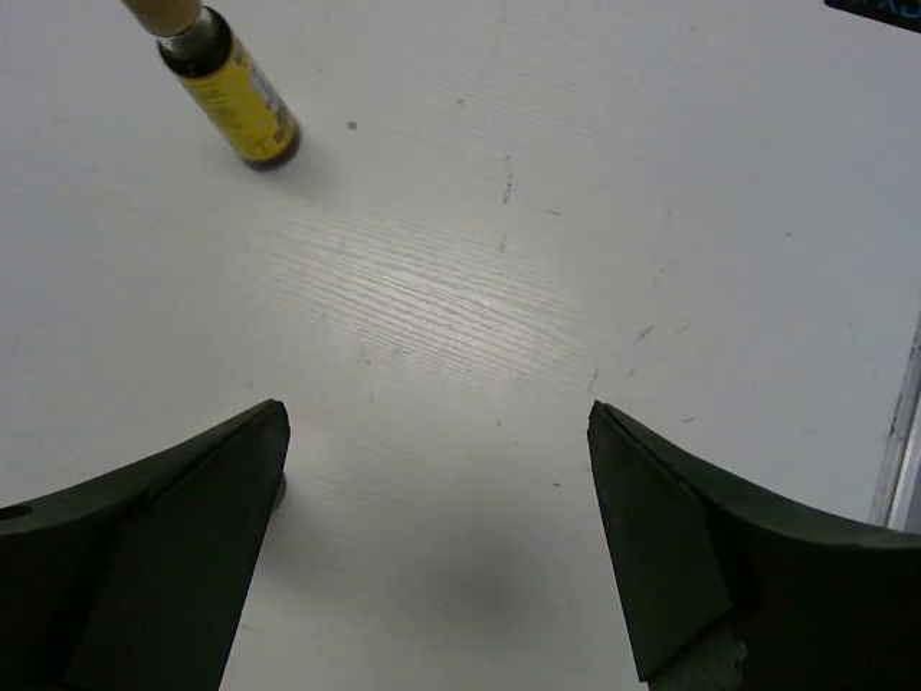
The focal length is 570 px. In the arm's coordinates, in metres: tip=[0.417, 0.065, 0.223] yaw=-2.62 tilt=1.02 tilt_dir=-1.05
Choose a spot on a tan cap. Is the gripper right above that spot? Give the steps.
Tan cap: pixel (159, 22)
Spot straight below the gripper: (453, 425)
Gap right in the picture: about -0.122 m
Gap up in the picture: about 0.167 m
Picture right, in the arm's axes = (cos(yaw), sin(yaw)) = (cos(-2.62), sin(-2.62)) = (-0.867, -0.498)
Picture up, in the arm's axes = (-sin(yaw), cos(yaw)) = (0.498, -0.867)
Move = gap right * picture right + gap up * picture up = -0.122 * (-0.867, -0.498) + 0.167 * (0.498, -0.867) = (0.189, -0.084) m
New position = tip + move = (0.417, 0.065) + (0.189, -0.084) = (0.606, -0.019) m
Distance to move = sqrt(0.189^2 + (-0.084)^2) = 0.207 m
Lined up (within 0.02 m)? 0.207 >= 0.02, so no
